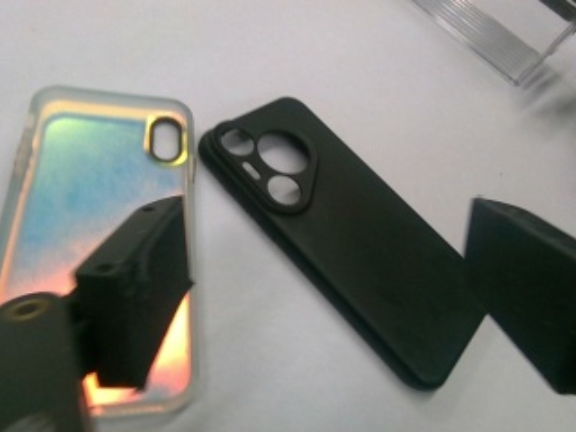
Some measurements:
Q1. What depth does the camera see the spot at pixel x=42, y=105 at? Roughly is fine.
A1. Roughly 190 mm

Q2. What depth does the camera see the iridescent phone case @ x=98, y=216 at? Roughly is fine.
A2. Roughly 169 mm

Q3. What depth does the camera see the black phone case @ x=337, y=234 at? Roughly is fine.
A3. Roughly 193 mm

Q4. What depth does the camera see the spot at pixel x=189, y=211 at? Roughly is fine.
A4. Roughly 184 mm

